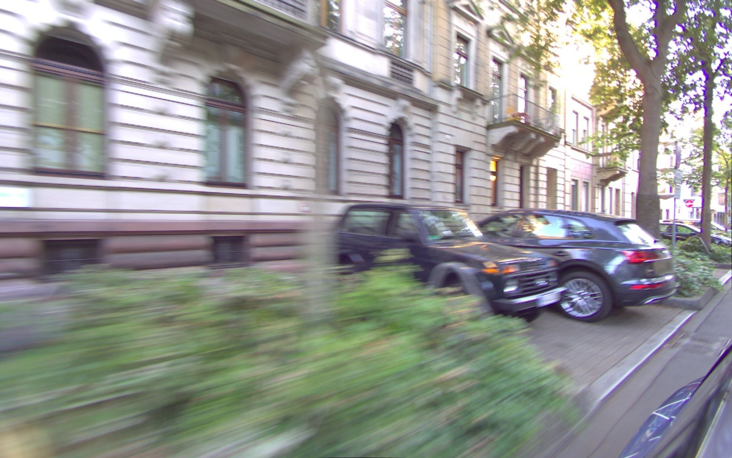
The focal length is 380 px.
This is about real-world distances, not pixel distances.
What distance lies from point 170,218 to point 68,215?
147 cm

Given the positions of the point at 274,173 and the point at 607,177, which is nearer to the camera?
the point at 274,173

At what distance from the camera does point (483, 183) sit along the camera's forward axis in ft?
45.1

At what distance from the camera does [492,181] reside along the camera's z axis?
14.3 metres

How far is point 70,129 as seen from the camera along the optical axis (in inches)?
246

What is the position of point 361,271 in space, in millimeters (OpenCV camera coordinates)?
(2, 709, 5972)

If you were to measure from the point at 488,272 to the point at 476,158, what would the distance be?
32.4ft

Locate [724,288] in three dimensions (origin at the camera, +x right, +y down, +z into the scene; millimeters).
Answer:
(8376, 1416, 8715)

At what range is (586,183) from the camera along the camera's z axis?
21437 millimetres

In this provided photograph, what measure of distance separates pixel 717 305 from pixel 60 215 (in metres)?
11.5

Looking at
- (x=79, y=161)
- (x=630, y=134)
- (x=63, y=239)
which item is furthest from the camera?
(x=630, y=134)

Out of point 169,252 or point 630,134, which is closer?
point 169,252

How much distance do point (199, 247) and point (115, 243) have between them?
54.5 inches

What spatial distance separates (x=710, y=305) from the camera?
6890 mm

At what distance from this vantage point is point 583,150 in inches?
814

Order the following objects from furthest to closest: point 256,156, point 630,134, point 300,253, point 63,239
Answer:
point 630,134, point 300,253, point 256,156, point 63,239

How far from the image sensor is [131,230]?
6457 millimetres

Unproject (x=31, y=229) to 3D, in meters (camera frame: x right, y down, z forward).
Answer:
(-4.87, 0.06, 5.58)

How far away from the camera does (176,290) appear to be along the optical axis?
245 inches

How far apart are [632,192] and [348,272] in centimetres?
2810

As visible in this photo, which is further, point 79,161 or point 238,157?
point 238,157

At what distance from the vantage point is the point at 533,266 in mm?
4541

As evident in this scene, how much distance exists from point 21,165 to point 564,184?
19953mm
